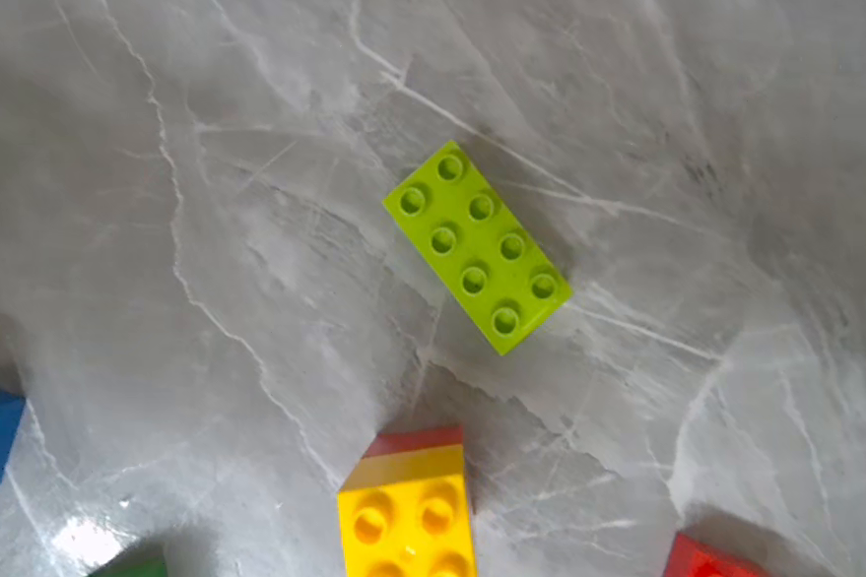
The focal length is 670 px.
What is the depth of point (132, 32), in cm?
25.1
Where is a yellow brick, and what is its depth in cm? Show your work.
Location: (404, 496)
Edge pixels: (342, 545), (470, 529)
Size in the image = sqrt((470 - 342)**2 + (545 - 529)**2) = 129 px
Real size ~ 3.1 cm
Depth = focal length * real size / size in the image = 670 * 3.1 / 129 = 16.1 cm
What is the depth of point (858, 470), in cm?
23.1
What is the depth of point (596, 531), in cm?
23.5
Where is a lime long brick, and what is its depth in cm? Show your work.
Location: (450, 214)
Edge pixels: (416, 171), (538, 325)
Size in the image = sqrt((538 - 416)**2 + (325 - 171)**2) = 196 px
Real size ~ 6.2 cm
Depth = focal length * real size / size in the image = 670 * 6.2 / 196 = 21.2 cm
